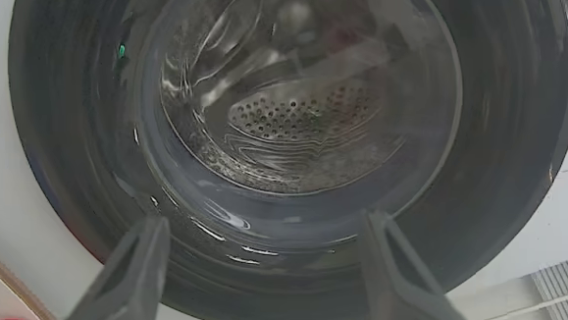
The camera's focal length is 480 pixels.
Is it more than 1 m from the camera to pixel column 242, row 45? (yes/no)
No.
For pixel column 21, row 139 and pixel column 183, row 194, which is farther from the camera?
Pixel column 183, row 194.
Report the depth value at pixel column 567, row 62. Report lengths in metres.
0.394 m.
How far into the scene is pixel column 51, row 184, counting from the camera, in metres?
0.465 m.
Camera distance of pixel column 184, row 274, in metres?
0.511 m.
Distance between pixel column 184, row 274 and pixel column 21, row 139 please
Report lengths in metres.
0.208 m.
Find the distance between pixel column 74, row 160 and the camera. Report lengths in metres.
0.458 m.
